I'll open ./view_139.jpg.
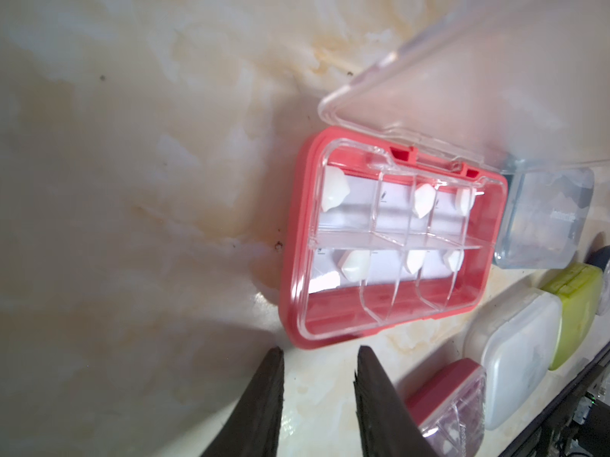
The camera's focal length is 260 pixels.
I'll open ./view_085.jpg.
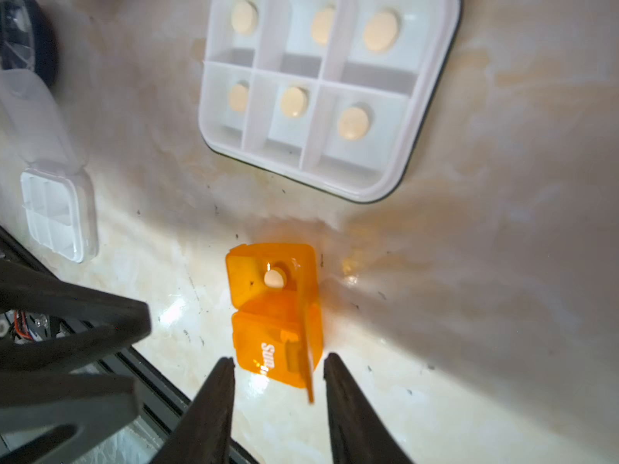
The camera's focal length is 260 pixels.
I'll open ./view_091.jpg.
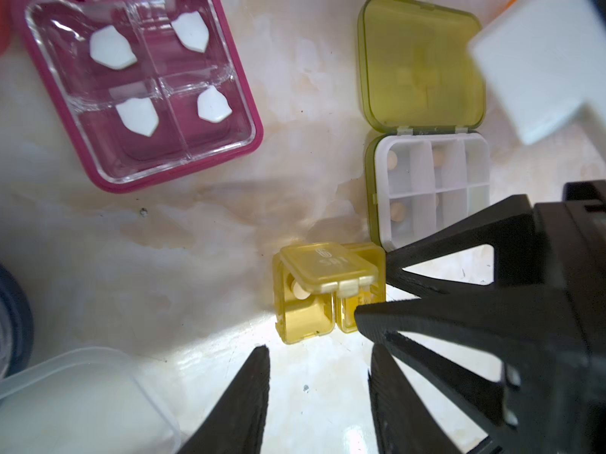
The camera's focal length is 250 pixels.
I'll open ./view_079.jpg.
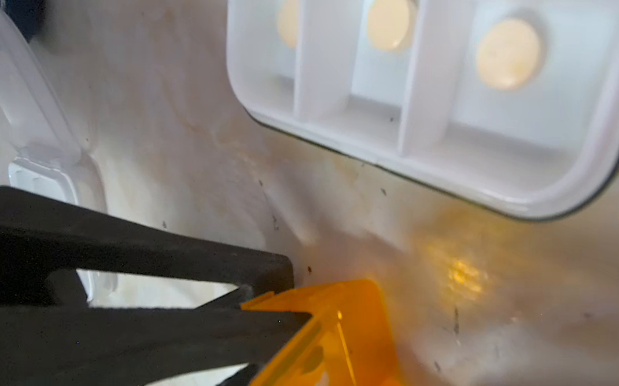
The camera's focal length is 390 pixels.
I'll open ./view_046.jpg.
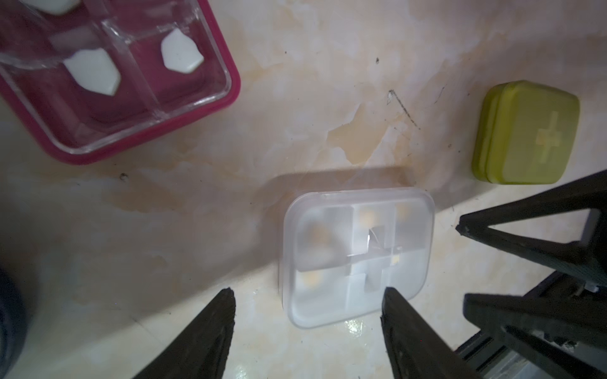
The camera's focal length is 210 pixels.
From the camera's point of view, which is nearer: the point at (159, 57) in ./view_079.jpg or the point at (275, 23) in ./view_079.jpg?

The point at (275, 23) in ./view_079.jpg.

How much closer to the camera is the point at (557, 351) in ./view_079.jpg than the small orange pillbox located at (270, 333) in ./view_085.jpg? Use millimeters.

42mm.

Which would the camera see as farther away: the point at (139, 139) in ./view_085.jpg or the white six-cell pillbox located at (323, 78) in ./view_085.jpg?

The point at (139, 139) in ./view_085.jpg.

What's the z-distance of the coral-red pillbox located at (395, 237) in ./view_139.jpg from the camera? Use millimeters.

109mm.

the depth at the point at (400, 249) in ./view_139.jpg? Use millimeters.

110mm.

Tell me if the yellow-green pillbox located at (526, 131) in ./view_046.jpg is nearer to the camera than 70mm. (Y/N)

N.

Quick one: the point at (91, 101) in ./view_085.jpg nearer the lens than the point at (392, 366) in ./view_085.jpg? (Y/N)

N.

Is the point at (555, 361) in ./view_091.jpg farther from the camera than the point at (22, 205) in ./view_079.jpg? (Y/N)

N.

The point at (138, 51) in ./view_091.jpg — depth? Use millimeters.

102mm.

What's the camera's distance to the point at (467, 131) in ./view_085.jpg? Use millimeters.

96mm.

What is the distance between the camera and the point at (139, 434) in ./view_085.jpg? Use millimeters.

229mm.

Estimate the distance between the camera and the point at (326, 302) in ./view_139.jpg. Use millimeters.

93mm.

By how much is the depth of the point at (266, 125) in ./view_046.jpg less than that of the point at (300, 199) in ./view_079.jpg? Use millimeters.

21mm.

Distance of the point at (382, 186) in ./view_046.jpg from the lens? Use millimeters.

139mm.

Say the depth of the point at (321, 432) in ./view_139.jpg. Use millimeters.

117mm.

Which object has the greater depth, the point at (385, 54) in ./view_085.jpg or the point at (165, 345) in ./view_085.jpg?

The point at (165, 345) in ./view_085.jpg.

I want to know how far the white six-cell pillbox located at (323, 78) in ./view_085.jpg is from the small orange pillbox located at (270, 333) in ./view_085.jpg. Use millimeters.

99mm.

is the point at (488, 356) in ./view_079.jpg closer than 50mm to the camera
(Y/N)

N.

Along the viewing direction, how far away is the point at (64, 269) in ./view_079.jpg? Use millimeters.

115mm.

